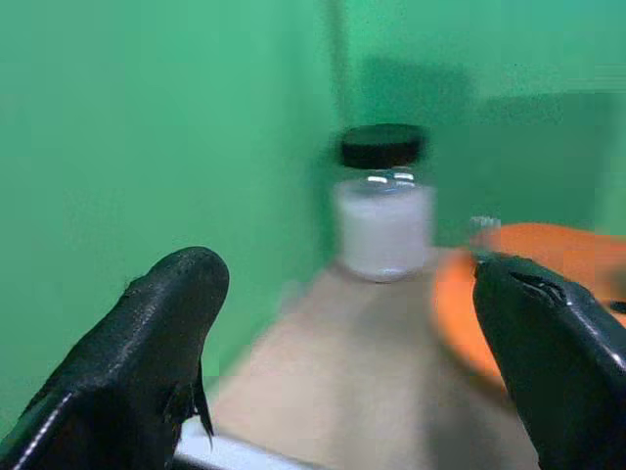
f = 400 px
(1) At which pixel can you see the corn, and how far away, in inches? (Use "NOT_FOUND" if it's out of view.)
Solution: NOT_FOUND
